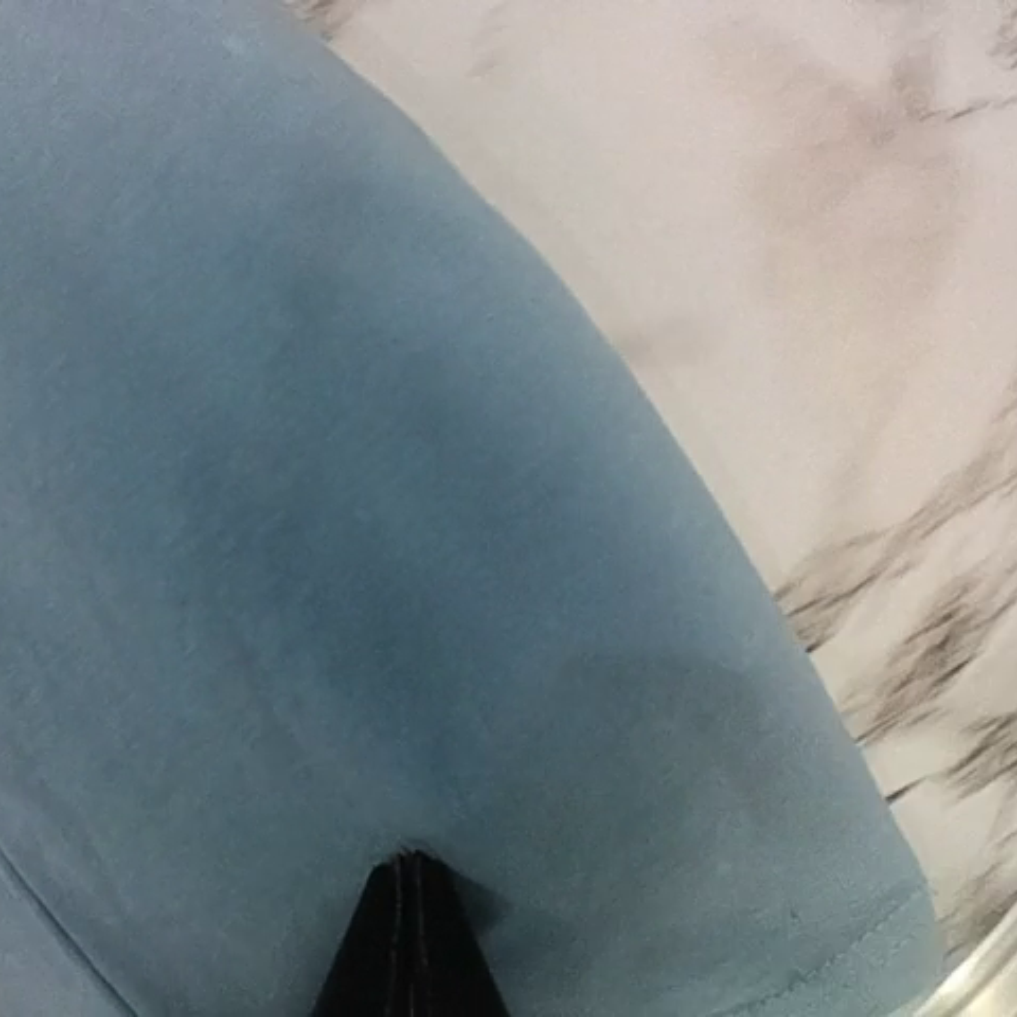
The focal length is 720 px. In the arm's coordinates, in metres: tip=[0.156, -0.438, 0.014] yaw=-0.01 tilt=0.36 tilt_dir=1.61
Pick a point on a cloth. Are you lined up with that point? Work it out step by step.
Cloth: at (210, 539)
Spot straight below the gripper: (412, 894)
Gap right in the image ≈ -0.025 m
Gap up in the image ≈ 0.052 m
Image right, in the arm's axes = (cos(yaw), sin(yaw)) = (cos(-0.01), sin(-0.01)) = (1.000, -0.010)
Image up, in the arm's axes = (-sin(yaw), cos(yaw)) = (0.010, 1.000)
Move = gap right * image right + gap up * image up = -0.025 * (1.000, -0.010) + 0.052 * (0.010, 1.000) = (-0.024, 0.052) m
New position = tip + move = (0.156, -0.438) + (-0.024, 0.052) = (0.132, -0.386) m
Distance to move = sqrt((-0.024)^2 + 0.052^2) = 0.057 m
Lined up (within 0.02 m)? 0.057 >= 0.02, so no
